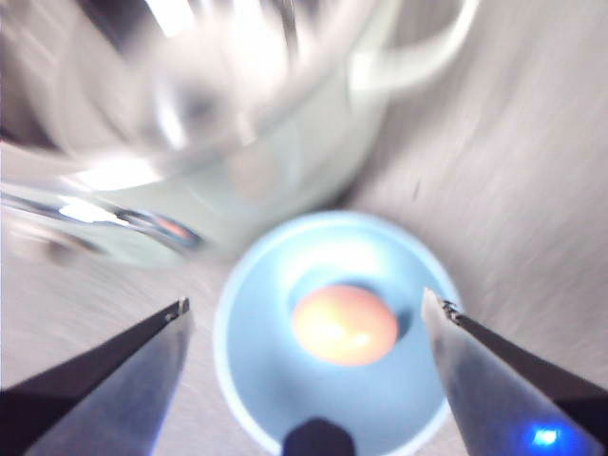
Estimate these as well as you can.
Query: In this photo, would you say the egg is down or up from the blue plate at (387, 401)?
Result: up
Query: gripper goes 110 mm forward, fingertips short of the egg?
Result: no
Query: Does forward motion of 100 mm put the gripper's fingertips on the near side of the point level with the blue plate at (387, 401)?
Result: no
Query: Direction to move the blue plate at (387, 401) so it's aligned with the gripper (right/left, image frame)?
Result: left
Query: Horizontally in the image, which side of the gripper is the egg on?
Result: right
